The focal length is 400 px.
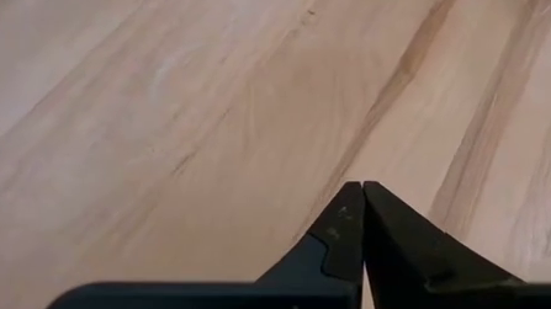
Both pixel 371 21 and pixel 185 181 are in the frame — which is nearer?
pixel 185 181

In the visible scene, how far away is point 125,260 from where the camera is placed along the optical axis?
0.427 feet

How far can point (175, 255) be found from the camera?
135 millimetres

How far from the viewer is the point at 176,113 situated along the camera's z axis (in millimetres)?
142

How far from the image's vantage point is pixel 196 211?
139mm

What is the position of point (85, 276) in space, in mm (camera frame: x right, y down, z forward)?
(-55, 36, 126)

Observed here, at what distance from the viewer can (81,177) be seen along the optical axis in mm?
130

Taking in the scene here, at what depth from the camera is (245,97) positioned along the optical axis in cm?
15.0

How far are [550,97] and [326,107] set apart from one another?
14.0 centimetres

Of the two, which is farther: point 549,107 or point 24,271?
point 549,107

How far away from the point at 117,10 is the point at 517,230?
0.195 meters

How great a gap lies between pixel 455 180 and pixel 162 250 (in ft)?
0.412

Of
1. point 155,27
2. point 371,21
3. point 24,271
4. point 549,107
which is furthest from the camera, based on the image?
point 549,107

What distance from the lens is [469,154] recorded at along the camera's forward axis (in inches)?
7.04

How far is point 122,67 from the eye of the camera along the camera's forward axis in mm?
139

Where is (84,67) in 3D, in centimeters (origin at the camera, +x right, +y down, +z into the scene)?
(-6.1, -2.8, 13.5)

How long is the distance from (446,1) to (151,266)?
7.02 inches

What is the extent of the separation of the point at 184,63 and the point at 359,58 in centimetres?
7.2

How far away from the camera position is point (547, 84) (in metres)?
0.205

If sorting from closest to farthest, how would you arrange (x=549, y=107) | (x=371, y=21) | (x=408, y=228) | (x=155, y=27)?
(x=408, y=228)
(x=155, y=27)
(x=371, y=21)
(x=549, y=107)

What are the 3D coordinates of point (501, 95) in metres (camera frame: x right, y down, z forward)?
(0.116, -0.030, 0.192)

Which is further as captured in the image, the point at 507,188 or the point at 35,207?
the point at 507,188

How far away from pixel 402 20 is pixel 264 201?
10.7 centimetres
